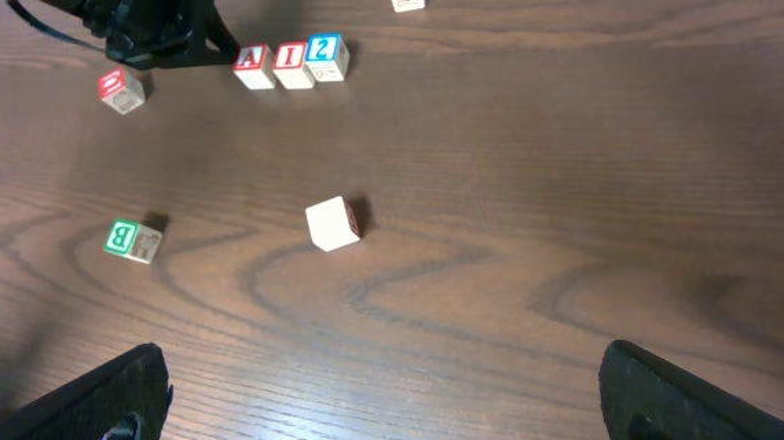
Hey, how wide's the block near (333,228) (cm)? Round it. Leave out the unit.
3
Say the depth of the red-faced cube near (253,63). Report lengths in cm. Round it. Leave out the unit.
41
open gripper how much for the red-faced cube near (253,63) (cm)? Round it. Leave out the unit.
3
